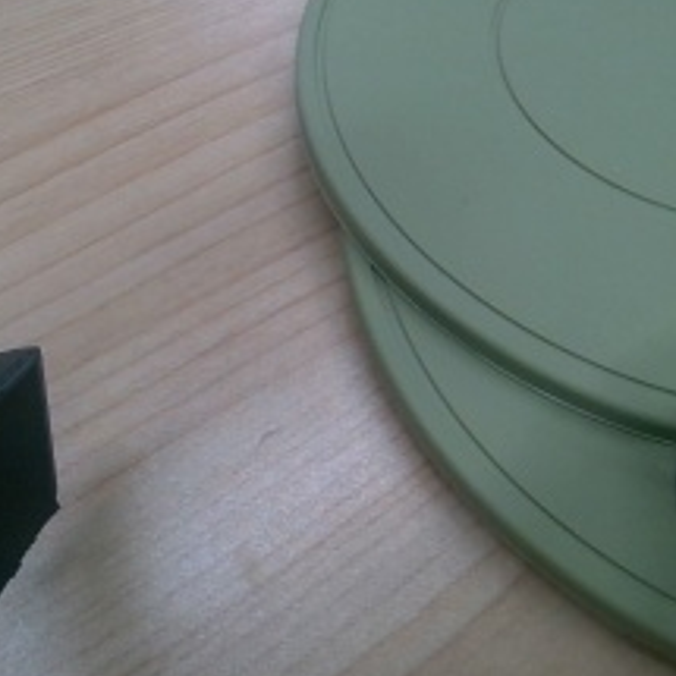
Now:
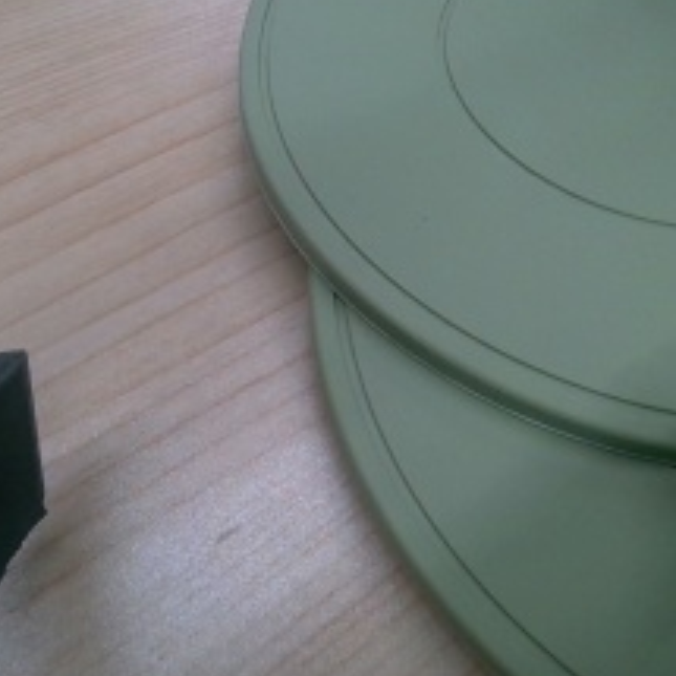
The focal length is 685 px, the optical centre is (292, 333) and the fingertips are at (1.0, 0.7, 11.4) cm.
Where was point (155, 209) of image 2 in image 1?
[194, 158]
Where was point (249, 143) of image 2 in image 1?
[300, 117]
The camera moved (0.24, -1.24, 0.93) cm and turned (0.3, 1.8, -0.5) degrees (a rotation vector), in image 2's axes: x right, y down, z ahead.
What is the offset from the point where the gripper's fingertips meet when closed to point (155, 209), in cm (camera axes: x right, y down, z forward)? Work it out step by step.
Same point in image 1: (194, 158)
Lens distortion: small
Without the rotation = (194, 158) rotated by (-0.3, -1.8, 0.5) degrees = (174, 160)
Disparity in y = 160 − 209 = -49 px
Pixels from centre = 160 − 333 = -173 px
Depth = (focal length × move down − pixels from centre × move ahead) ÷ disparity = (685 × (-1.24) − (-173) × 0.93) ÷ (-49) = (-849.4 − (-160.89)) ÷ (-49) = -688.51 ÷ (-49) = 14.1 cm
Right of the camera = (x − centre x) × depth ÷ focal length = (155 − 292) × 14.1 ÷ 685 = -2.8 cm
Down from the camera = (y − centre y) × depth ÷ focal length = (209 − 333) × 14.1 ÷ 685 = -2.6 cm
Offset = (right, down, depth) − fingertips = (-2.8, -2.6, 14.1) − (1.0, 0.7, 11.4) = (-3.8, -3.3, 2.7) cm
Is that point where the fingertips would close? no
